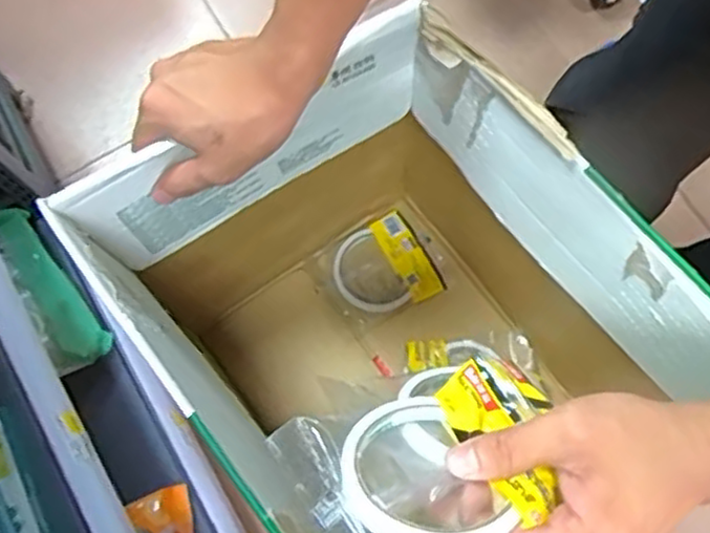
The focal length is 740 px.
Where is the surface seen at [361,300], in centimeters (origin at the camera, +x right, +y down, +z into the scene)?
(0.7, 3.6, 77.0)

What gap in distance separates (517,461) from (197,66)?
288 millimetres

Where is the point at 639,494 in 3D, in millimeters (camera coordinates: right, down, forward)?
(127, 102, 326)

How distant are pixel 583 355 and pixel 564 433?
0.403 meters

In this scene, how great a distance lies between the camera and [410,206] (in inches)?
32.18

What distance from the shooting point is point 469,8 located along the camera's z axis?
1.443m

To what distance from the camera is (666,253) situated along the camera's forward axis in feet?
1.424

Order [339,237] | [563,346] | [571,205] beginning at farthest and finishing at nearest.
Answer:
[339,237]
[563,346]
[571,205]

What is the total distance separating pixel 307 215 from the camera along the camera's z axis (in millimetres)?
719

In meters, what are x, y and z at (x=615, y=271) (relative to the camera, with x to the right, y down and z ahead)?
(0.172, 0.003, 0.482)

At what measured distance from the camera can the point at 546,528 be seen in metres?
0.326

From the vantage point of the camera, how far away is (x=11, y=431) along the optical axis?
28.61 inches

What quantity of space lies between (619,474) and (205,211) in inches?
14.01

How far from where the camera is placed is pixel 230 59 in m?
0.436

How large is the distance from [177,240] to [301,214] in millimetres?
165

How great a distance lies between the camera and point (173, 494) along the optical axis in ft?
3.203

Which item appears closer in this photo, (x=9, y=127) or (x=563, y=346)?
(x=563, y=346)

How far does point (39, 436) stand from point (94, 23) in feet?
3.686

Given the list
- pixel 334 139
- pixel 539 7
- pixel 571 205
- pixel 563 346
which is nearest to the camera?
pixel 571 205

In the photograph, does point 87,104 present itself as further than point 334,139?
Yes

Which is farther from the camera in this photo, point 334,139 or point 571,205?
point 334,139

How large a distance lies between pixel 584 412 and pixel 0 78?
54.42 inches

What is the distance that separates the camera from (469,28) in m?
1.456
